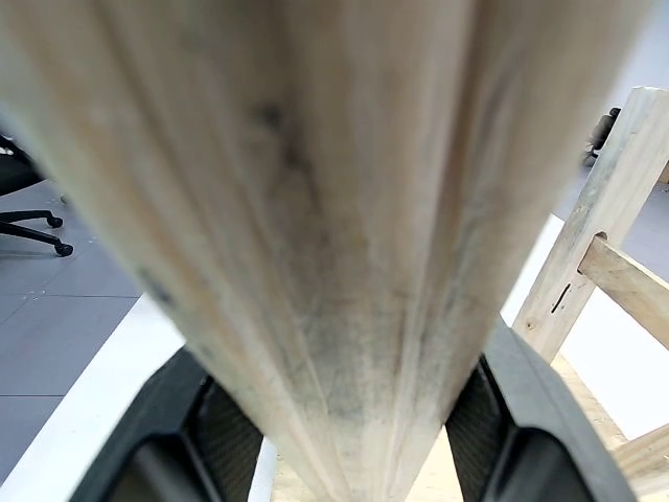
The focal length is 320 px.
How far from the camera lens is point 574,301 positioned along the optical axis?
0.704 feet

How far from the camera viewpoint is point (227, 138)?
0.130ft

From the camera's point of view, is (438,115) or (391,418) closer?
(438,115)

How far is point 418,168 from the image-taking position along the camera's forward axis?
4.3 cm

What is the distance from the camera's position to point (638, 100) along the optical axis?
15.5cm

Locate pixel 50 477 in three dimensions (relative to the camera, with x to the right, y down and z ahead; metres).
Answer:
(-0.173, 0.122, 0.180)

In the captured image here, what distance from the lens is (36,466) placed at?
18.4 centimetres

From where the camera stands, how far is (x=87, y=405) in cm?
22.0

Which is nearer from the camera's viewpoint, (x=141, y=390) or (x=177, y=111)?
(x=177, y=111)

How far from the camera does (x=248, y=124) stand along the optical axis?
3.9cm

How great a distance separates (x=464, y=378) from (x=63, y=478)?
243mm

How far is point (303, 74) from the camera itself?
0.037m

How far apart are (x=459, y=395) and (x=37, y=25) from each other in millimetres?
87

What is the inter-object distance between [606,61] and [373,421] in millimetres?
70

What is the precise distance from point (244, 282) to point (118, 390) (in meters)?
0.251

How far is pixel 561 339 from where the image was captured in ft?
0.775

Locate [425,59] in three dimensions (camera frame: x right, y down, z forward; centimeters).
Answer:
(0.9, -2.4, 3.7)

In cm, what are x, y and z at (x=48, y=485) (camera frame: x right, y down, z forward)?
(-17.1, 12.5, 17.7)

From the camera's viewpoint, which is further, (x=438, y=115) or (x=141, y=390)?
(x=141, y=390)

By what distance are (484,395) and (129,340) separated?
30.0 centimetres

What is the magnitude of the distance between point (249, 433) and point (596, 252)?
0.212m
